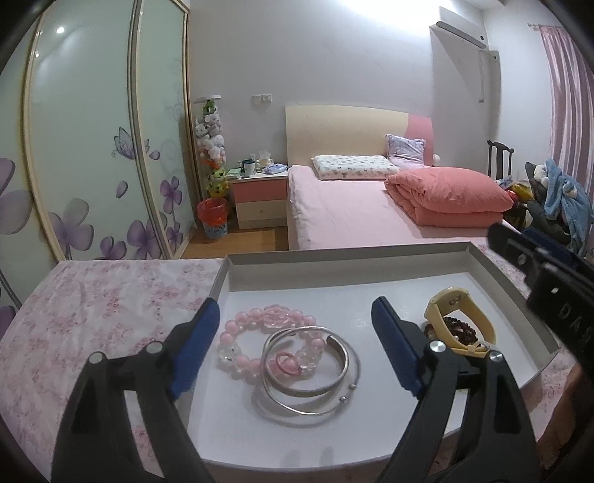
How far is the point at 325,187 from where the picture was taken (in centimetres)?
146.2

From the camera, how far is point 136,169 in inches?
41.89

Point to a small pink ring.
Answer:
(288, 362)

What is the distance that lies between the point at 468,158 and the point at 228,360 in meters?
2.992

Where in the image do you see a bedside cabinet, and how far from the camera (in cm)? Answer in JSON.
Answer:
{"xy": [260, 197], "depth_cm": 179.4}

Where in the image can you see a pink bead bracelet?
(260, 334)

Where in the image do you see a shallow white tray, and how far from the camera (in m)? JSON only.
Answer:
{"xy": [408, 260], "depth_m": 0.253}

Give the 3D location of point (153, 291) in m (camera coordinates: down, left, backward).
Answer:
(0.061, 0.176, -0.237)

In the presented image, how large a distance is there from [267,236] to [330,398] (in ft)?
5.691

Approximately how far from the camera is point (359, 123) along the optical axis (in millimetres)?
1785

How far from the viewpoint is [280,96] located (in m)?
1.696

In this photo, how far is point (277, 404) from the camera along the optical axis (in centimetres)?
13.4

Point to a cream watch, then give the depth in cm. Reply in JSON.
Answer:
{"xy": [460, 320], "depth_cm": 18.3}

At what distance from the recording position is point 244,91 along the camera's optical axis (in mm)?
1644

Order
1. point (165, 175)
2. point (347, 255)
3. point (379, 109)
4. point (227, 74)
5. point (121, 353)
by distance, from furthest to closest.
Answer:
point (379, 109) > point (227, 74) > point (165, 175) > point (347, 255) > point (121, 353)

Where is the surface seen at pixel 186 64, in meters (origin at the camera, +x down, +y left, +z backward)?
(-1.598, 0.994, -1.403)

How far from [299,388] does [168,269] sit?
9.18 inches

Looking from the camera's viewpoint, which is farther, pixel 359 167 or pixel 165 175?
pixel 359 167

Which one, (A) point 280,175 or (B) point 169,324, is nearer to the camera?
(B) point 169,324

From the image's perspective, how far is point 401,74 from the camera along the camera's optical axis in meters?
1.589

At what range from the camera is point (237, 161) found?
1.954 m

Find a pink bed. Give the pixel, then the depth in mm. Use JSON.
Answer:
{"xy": [353, 216], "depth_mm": 1112}

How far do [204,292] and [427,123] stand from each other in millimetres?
2421
